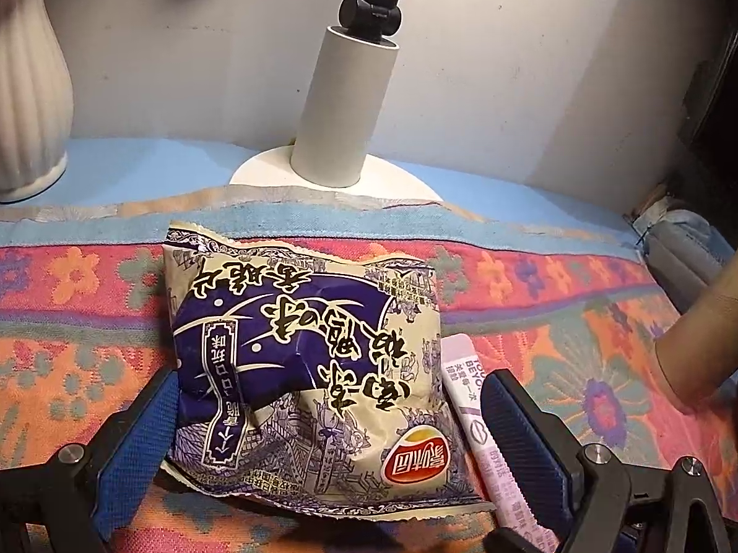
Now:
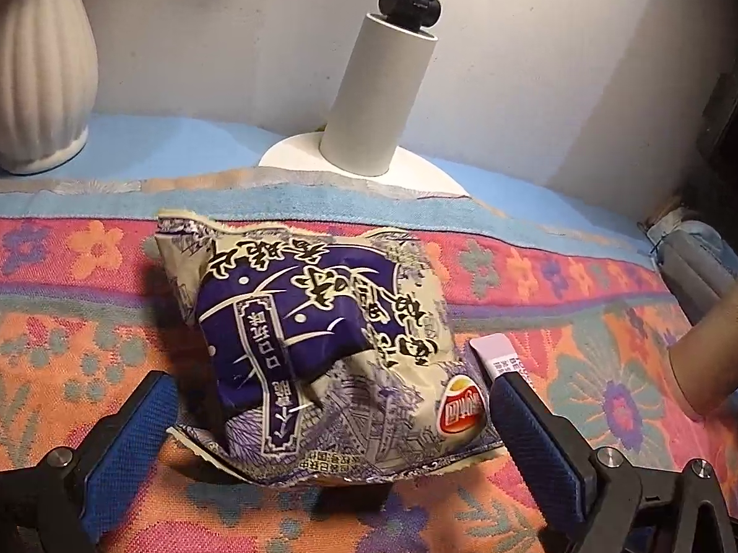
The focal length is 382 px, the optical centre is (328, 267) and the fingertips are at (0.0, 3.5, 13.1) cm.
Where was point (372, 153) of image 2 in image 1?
[341, 164]
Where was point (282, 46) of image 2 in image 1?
[249, 63]
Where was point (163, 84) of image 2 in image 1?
[136, 106]
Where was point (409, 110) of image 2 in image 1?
[375, 120]
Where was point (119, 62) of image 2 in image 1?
[93, 86]
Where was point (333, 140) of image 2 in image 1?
[303, 153]
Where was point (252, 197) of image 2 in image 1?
[221, 217]
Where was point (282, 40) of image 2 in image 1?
[248, 56]
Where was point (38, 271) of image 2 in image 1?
[22, 298]
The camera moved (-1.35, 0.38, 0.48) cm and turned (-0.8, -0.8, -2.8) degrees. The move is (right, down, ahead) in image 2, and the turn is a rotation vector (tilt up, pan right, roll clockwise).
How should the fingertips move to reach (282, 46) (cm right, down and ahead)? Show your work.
Same point in image 1: (249, 63)
Lens distortion: too large to triangulate
Estimated depth ≈ 25.0 cm
Right of the camera ≈ -3.4 cm
Down from the camera ≈ -16.5 cm
From the fingertips = (right, down, depth) - fingertips = (-3.4, -16.5, 25.0) - (0.0, 3.5, 13.1) = (-3.4, -20.0, 11.9) cm
Between the fingers? no
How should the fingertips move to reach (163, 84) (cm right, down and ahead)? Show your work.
Same point in image 1: (136, 106)
Lens distortion: too large to triangulate
Estimated depth ≈ 25.3 cm
Right of the camera ≈ -12.9 cm
Down from the camera ≈ -14.3 cm
From the fingertips = (right, down, depth) - fingertips = (-12.9, -14.3, 25.3) - (0.0, 3.5, 13.1) = (-12.9, -17.8, 12.2) cm
Between the fingers? no
